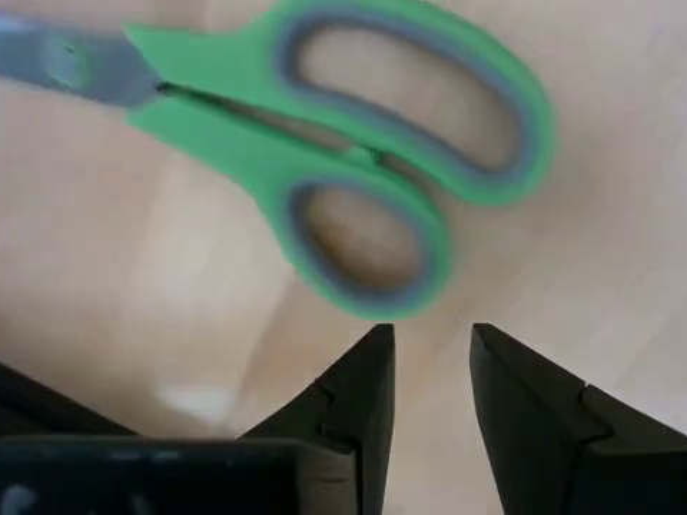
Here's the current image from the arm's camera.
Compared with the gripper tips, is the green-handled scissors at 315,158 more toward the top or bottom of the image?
top
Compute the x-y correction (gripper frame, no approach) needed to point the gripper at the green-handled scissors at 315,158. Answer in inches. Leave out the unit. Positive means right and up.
[-1.0, 1.6]
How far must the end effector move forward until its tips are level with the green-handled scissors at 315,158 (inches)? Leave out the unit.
0.9
